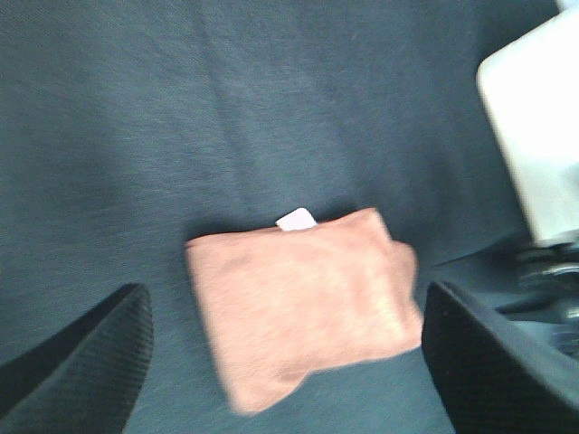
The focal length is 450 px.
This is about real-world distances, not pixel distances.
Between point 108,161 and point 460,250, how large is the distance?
34.6 centimetres

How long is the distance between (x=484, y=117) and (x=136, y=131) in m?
0.39

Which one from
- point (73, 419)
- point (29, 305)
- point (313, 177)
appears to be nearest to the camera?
point (73, 419)

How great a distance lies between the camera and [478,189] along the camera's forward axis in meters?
0.49

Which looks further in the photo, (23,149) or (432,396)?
(432,396)

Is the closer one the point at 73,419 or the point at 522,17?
the point at 73,419

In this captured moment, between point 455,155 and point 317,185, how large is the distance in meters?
0.18

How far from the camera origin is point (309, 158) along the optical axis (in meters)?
0.39

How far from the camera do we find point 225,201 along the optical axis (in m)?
0.34

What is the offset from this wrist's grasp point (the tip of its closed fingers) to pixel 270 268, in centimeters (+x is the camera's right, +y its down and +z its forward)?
(-1.3, 2.3, 21.7)

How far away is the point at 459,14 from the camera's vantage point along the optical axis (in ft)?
1.72

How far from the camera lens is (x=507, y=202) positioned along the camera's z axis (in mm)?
507

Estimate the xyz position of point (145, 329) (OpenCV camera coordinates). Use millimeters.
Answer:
(-36, 34, 114)

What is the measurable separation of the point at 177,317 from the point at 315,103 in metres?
0.22

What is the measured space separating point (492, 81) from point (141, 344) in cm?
50.6

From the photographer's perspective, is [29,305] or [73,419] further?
[29,305]

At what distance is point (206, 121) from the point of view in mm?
348

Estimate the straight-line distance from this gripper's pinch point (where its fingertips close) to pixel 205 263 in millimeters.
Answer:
202

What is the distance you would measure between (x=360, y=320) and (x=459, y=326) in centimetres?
26.9

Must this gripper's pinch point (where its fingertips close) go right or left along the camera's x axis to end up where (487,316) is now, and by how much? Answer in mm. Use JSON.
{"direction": "right", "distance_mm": 43}

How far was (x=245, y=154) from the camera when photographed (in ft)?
1.18

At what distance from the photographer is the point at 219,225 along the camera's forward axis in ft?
1.11

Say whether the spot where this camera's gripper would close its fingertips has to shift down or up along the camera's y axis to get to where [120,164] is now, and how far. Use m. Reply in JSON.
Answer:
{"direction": "up", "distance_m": 0.055}

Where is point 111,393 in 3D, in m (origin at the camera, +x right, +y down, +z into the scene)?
(-0.037, 0.042, 0.095)

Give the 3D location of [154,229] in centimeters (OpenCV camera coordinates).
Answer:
(-9.4, 2.2, 31.4)

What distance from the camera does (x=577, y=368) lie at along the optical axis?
0.257 feet

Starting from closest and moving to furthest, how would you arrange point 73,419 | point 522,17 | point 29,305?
point 73,419
point 29,305
point 522,17
